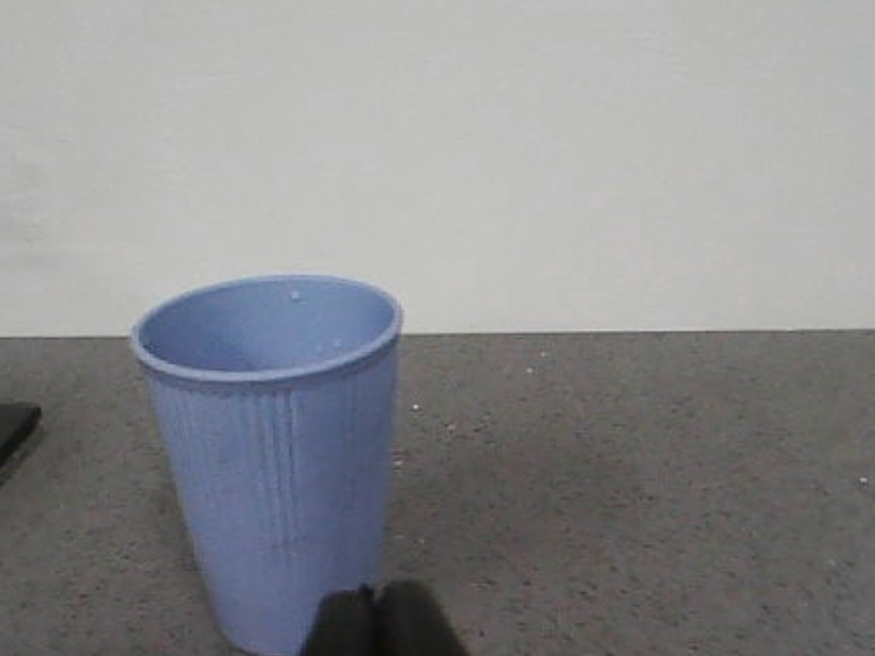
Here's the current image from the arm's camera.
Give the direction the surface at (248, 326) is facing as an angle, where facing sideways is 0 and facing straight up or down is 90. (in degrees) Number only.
13
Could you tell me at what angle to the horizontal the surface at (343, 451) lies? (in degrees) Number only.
82
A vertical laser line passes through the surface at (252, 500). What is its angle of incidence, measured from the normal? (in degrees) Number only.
83
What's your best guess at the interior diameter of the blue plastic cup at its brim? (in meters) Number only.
0.078
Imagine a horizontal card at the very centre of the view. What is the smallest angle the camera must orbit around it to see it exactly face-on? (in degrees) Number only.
68
